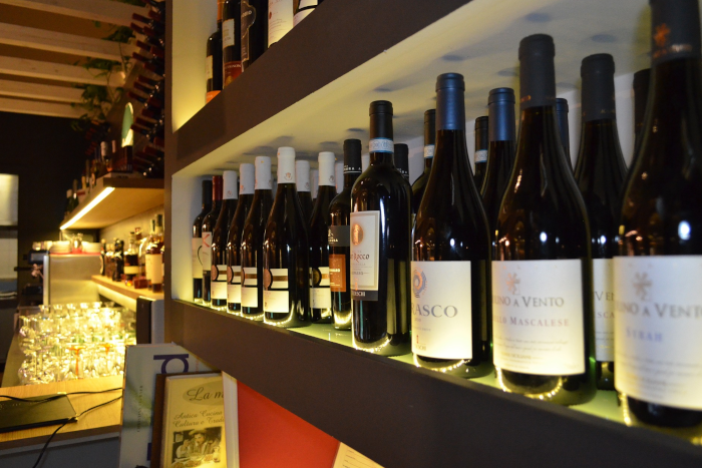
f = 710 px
To grasp the wine bottle near x=541, y=254, the gripper must open about 76 mm.
The picture puts the white bottle label near x=539, y=317 at a depth of 547 mm.
The white bottle label near x=539, y=317 is approximately 90 mm in width.
From where the picture was taken, the wine bottle near x=541, y=254 is about 589 mm away.
